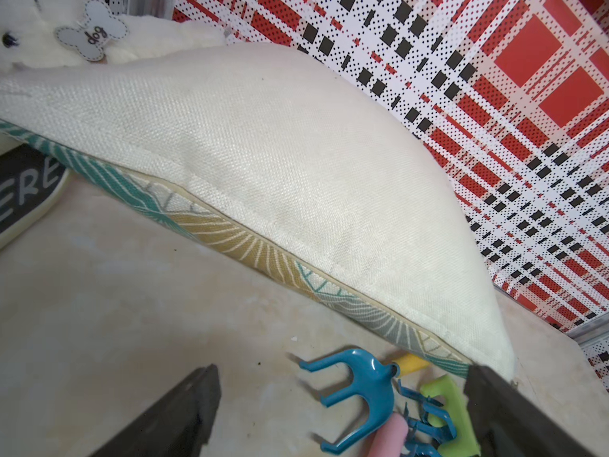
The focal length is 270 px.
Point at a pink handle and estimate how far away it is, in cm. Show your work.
Pixel: (388, 444)
Edges: (374, 439), (401, 450)
Size in the image = sqrt((401 - 374)^2 + (450 - 439)^2) = 29 px
Physical size: about 2.7 cm
Distance = focal length * physical size / size in the image = 270 * 2.7 / 29 = 25.1 cm
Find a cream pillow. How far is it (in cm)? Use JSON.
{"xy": [232, 139], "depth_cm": 17.3}
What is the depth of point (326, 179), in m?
0.197
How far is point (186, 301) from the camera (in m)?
0.235
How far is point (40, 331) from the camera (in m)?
0.173
